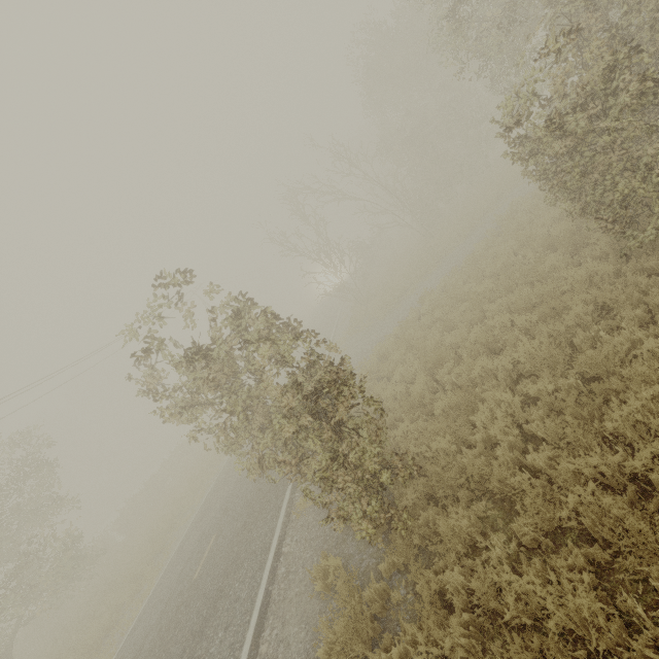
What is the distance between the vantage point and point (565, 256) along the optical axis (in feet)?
28.9

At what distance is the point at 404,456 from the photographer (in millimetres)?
6969

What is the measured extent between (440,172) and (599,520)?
27023 mm

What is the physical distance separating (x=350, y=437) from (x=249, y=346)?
263 centimetres

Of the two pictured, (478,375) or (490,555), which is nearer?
(490,555)

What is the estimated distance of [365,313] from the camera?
21000 mm

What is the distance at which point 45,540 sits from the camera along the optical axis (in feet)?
43.3

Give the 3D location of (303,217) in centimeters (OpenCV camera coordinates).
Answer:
(-184, -785, 2314)

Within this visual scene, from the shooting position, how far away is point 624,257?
276 inches

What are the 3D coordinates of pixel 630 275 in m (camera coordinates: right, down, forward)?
(5.77, -1.04, 6.32)

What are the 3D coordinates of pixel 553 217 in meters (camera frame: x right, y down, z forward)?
(7.39, -3.68, 10.87)

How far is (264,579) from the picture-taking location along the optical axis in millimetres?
7613

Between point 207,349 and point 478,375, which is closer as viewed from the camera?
point 207,349

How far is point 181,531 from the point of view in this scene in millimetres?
15297

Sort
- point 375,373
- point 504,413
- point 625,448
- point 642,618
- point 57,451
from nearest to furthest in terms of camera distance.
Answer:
point 642,618 < point 625,448 < point 504,413 < point 375,373 < point 57,451

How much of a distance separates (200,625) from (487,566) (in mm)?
7457

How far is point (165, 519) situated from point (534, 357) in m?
18.5

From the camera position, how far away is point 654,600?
3.27m

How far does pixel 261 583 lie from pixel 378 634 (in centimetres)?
380

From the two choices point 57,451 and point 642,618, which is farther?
point 57,451

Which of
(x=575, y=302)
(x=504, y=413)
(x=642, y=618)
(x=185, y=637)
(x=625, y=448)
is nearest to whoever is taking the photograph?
(x=642, y=618)

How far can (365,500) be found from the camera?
5.49 m

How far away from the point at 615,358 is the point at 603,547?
2811 mm
